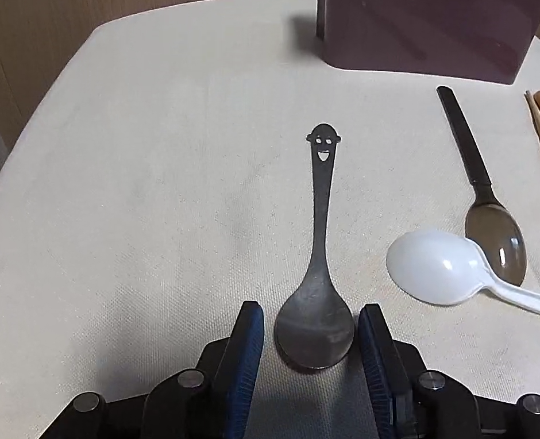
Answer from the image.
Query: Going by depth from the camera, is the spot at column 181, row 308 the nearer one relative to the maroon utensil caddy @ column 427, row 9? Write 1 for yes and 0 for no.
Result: 1
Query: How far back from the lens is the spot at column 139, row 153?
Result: 190 millimetres
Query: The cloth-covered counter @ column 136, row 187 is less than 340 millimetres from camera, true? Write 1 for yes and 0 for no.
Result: 1
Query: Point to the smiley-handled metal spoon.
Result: column 320, row 279
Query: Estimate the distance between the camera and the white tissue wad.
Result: not in frame
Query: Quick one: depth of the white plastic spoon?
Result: 130 millimetres
